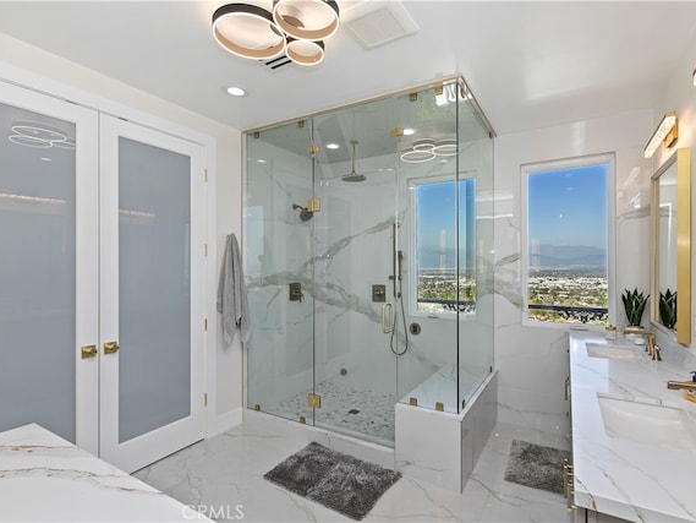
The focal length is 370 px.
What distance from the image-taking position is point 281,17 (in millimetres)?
1576

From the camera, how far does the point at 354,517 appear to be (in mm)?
2063

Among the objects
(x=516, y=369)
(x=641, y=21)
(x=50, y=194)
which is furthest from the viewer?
(x=516, y=369)

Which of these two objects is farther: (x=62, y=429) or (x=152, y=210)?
(x=152, y=210)

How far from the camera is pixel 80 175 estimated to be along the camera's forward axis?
232 cm

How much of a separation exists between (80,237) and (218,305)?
1.13m

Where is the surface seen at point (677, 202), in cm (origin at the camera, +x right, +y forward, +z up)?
(186, 199, 33)

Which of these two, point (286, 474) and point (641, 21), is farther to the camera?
point (286, 474)

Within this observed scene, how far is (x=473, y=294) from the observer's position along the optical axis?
2.79 meters

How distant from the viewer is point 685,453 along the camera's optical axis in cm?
113

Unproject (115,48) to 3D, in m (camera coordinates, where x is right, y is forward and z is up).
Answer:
(-1.30, 2.13, 1.20)

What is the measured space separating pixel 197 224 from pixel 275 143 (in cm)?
100

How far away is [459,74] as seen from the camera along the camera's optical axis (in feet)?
7.49

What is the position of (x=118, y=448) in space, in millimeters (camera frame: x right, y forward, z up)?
(-1508, 2489, -1232)

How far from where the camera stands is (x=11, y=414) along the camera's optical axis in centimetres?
207

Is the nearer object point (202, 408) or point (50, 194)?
point (50, 194)

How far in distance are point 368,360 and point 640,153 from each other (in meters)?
2.72

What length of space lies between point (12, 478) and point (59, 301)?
1.20 metres

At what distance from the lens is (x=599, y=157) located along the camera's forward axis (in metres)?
2.93

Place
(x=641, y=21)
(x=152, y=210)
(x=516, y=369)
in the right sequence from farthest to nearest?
(x=516, y=369), (x=152, y=210), (x=641, y=21)

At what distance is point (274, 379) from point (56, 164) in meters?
2.26

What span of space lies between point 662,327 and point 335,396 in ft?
8.03

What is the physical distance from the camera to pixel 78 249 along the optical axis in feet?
7.60
